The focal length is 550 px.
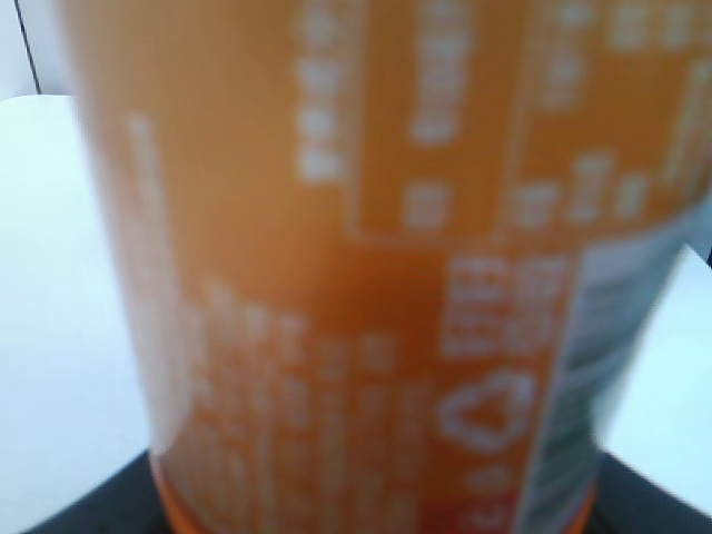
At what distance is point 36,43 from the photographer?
58.7cm

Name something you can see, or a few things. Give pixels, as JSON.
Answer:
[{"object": "blurred orange label", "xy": [367, 279]}]
